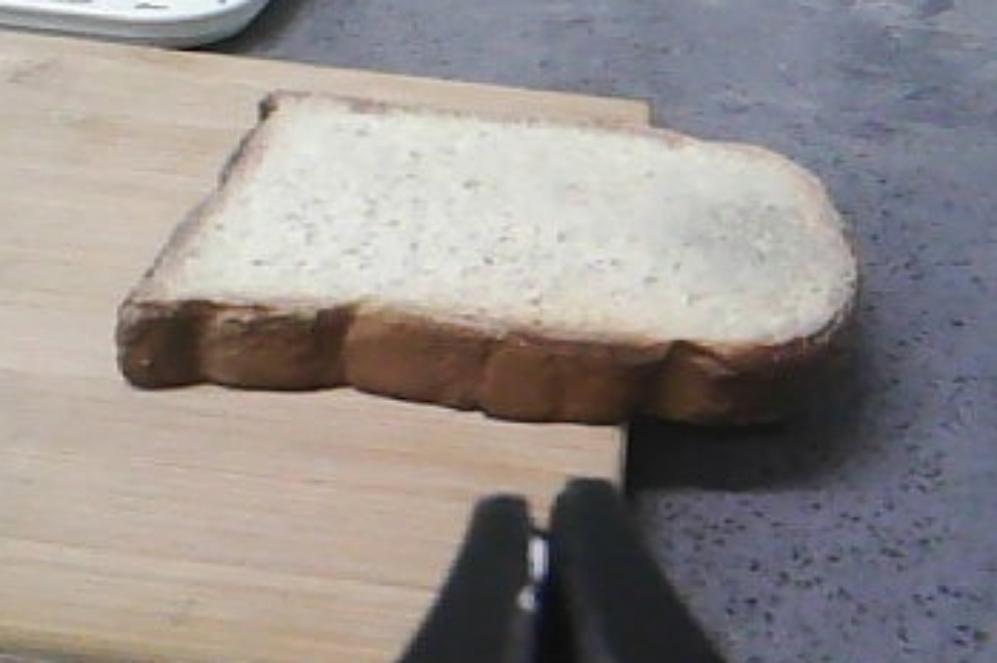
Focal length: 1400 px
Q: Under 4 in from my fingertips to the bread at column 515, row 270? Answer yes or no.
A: No.
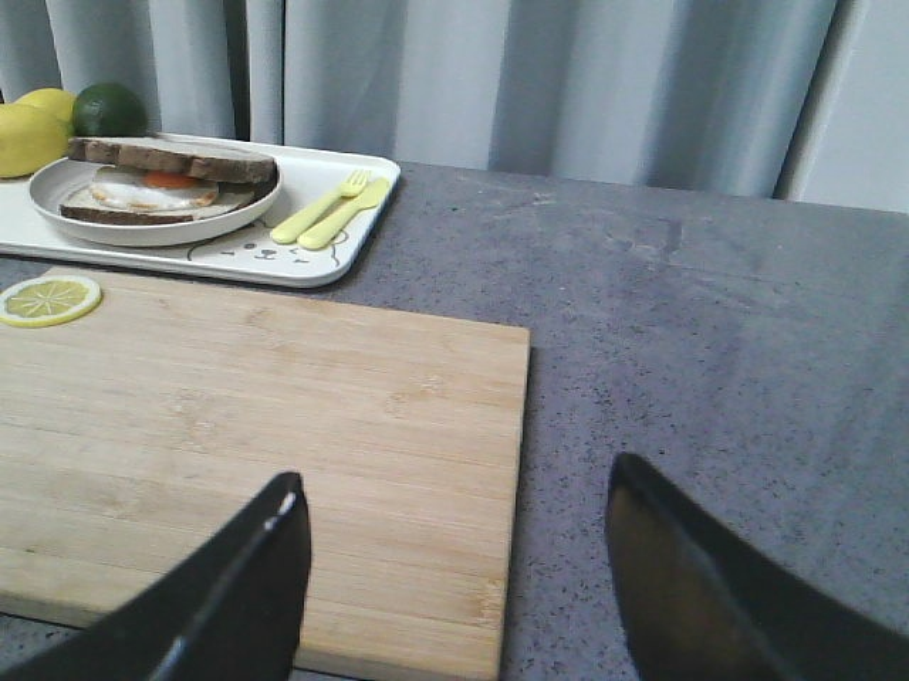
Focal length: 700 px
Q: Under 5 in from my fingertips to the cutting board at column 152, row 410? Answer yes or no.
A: No.
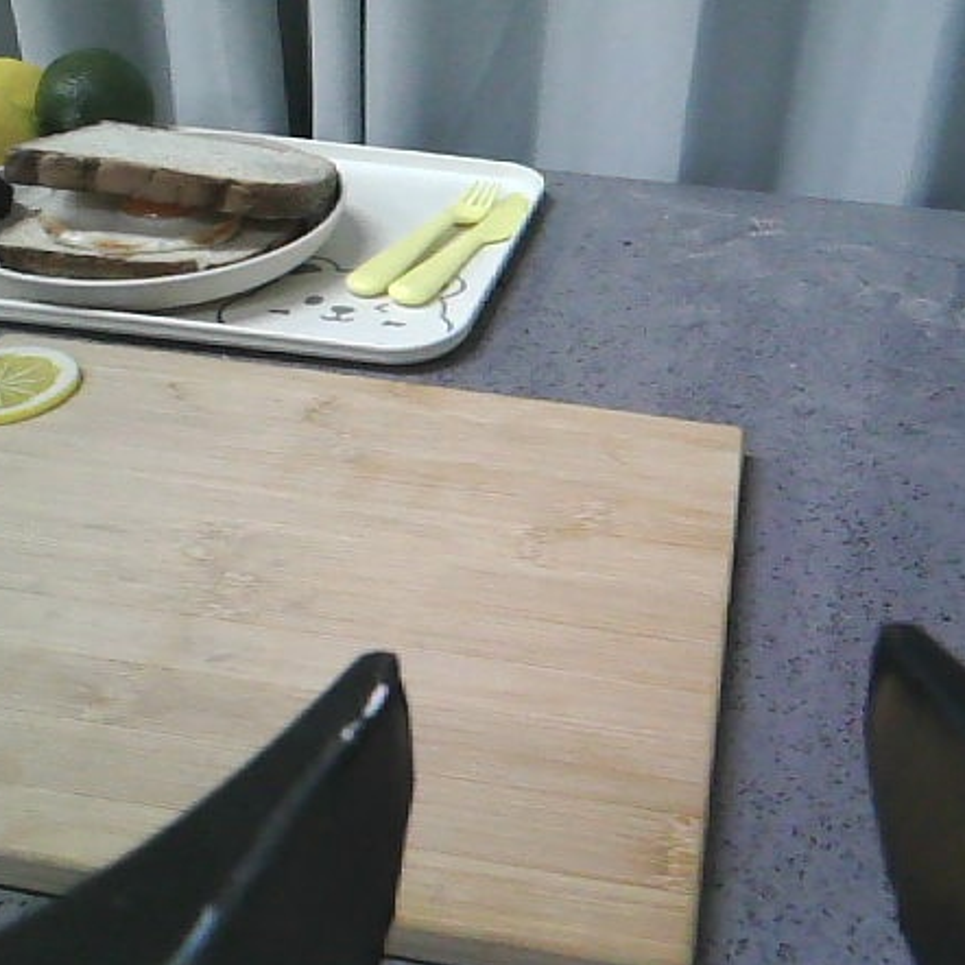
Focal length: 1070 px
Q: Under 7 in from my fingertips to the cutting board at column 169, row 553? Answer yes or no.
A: No.
